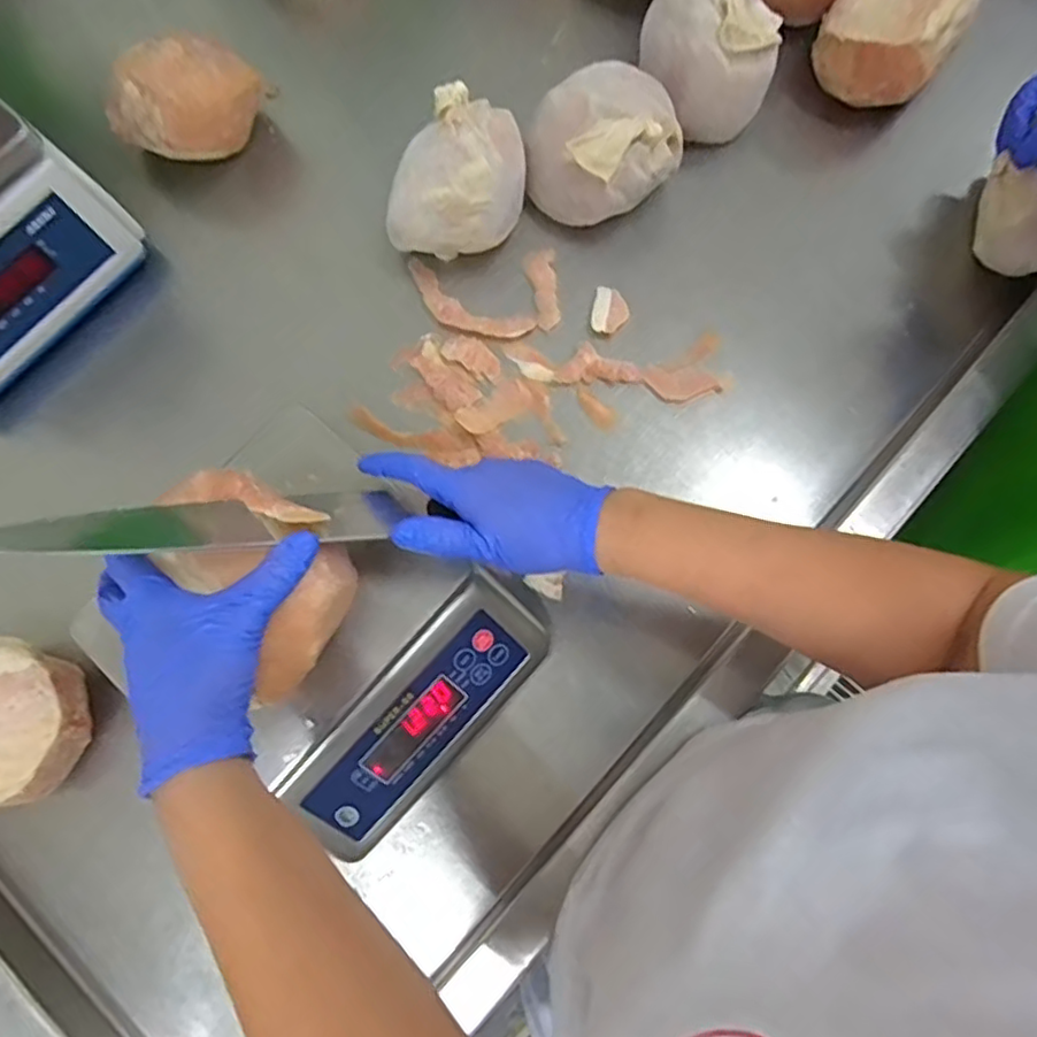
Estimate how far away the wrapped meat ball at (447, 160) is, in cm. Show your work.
Edges: (456, 80), (455, 258)
True span ≈ 15.7 cm
Apparent span = √((456 − 455)² + (258 − 80)²) = 178 px
Focal length ≈ 700 px
Depth = focal length × true span / apparent span = 700 × 15.7 / 178 = 61.7 cm
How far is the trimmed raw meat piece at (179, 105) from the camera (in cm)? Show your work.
Edges: (109, 94), (274, 94)
True span ≈ 15.1 cm
Apparent span = 274 − 109 = 165 px
Depth = focal length × true span / apparent span = 700 × 15.1 / 165 = 64.1 cm
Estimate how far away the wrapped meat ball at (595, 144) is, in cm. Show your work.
Edges: (597, 61), (597, 224)
True span ≈ 14.7 cm
Apparent span = 224 − 61 = 163 px
Depth = focal length × true span / apparent span = 700 × 14.7 / 163 = 63.1 cm
